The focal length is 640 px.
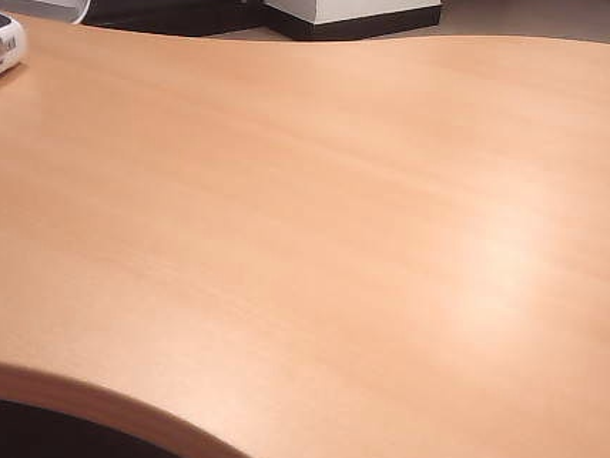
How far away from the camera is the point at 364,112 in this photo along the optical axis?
0.578 m

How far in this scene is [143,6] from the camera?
3225 millimetres

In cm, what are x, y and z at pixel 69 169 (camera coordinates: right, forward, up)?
(-16.5, 47.2, 4.1)

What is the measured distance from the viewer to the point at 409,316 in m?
0.340

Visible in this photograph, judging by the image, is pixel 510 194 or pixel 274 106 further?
pixel 274 106

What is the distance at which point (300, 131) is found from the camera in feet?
1.768

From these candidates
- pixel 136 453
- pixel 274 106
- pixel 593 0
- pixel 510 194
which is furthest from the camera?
pixel 593 0

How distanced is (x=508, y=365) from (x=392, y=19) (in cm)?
347.1

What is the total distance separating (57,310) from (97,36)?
19.03 inches

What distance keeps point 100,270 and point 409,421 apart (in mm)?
194

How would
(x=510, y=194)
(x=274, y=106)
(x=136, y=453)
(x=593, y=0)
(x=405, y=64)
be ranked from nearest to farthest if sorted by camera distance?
(x=136, y=453), (x=510, y=194), (x=274, y=106), (x=405, y=64), (x=593, y=0)

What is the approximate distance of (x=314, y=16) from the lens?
3286 mm

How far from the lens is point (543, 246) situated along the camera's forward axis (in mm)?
399

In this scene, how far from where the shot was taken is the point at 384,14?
3.491 m

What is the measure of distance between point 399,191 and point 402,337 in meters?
0.156

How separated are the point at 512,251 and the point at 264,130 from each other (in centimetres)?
23.8

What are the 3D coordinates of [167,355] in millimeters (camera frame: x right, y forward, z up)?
(-66, 312, -61)

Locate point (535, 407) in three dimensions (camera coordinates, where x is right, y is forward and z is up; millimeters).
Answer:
(105, 286, -81)

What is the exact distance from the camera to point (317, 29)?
10.859ft

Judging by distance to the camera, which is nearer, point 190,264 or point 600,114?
point 190,264

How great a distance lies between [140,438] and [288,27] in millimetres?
3370

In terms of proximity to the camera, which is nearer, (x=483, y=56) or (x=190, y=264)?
(x=190, y=264)

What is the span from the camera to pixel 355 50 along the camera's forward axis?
0.725 m
